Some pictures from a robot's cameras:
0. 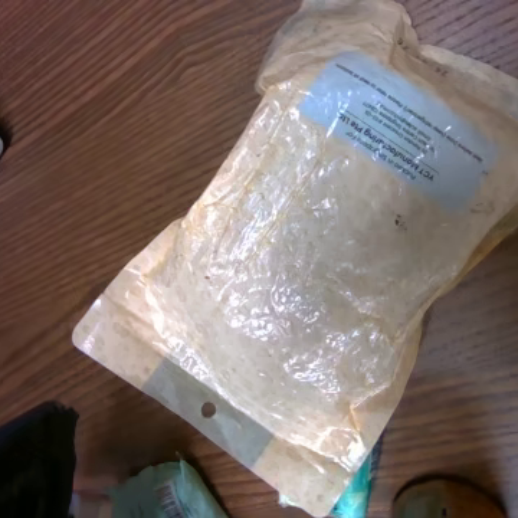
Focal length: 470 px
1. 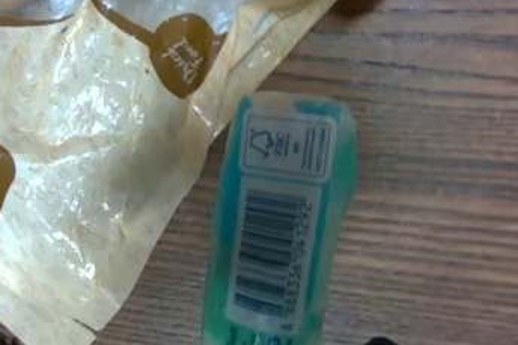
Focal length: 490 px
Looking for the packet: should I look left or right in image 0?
Right
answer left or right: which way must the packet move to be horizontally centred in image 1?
Right
